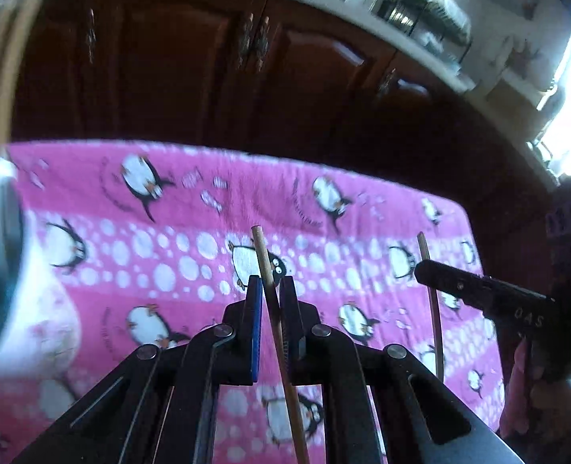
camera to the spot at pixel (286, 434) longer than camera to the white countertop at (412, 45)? no
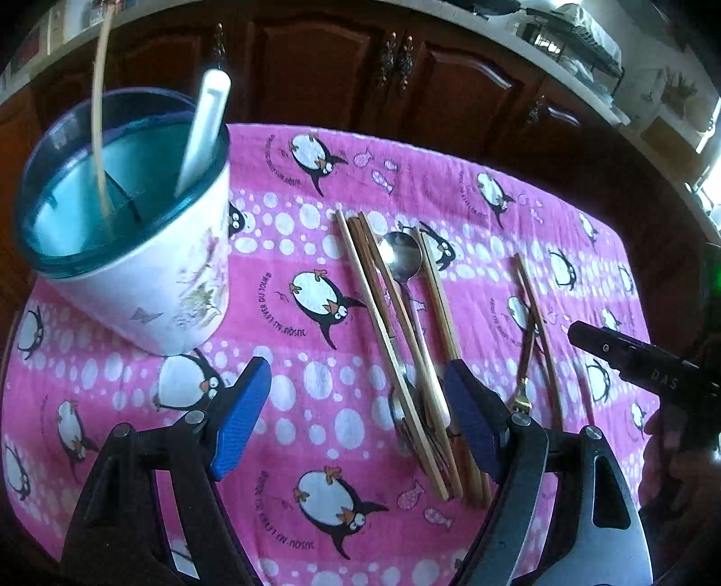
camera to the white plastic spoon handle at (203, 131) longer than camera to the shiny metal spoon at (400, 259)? no
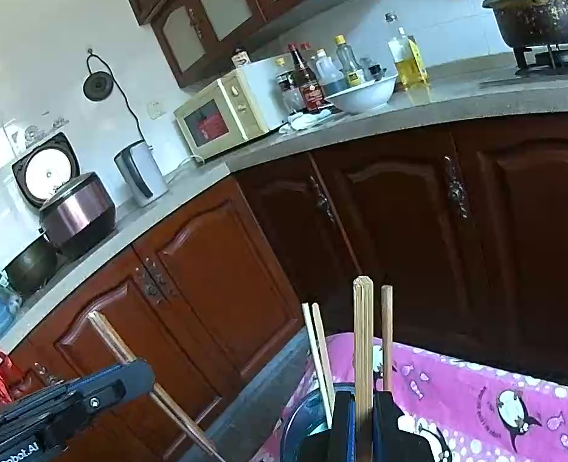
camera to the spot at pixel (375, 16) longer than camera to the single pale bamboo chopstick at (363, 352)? yes
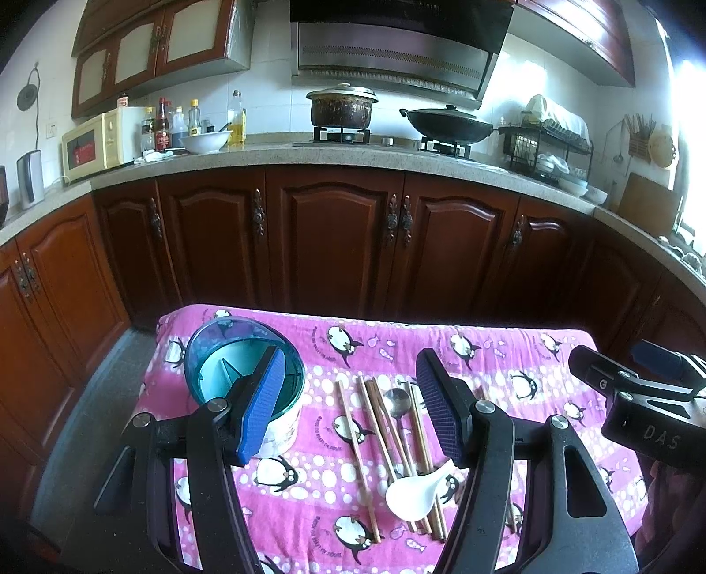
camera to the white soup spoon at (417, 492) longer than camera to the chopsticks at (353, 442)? no
